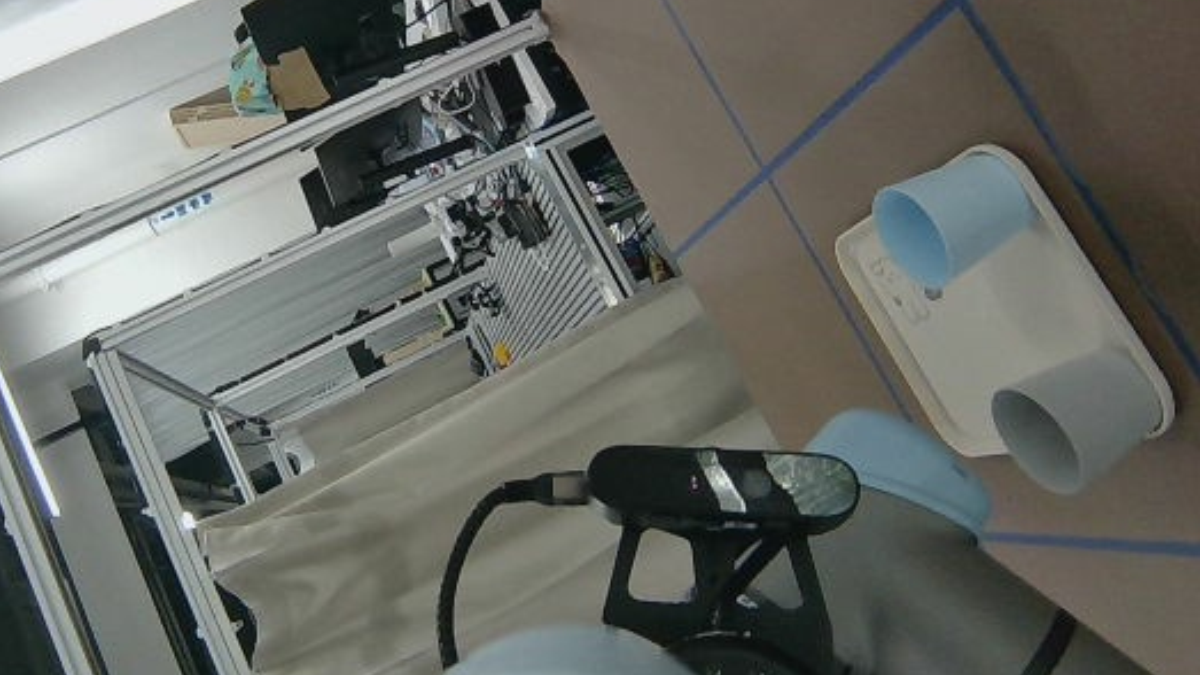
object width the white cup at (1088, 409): 3 inches
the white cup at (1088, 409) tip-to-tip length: 4 inches
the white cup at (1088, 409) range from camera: 26 inches
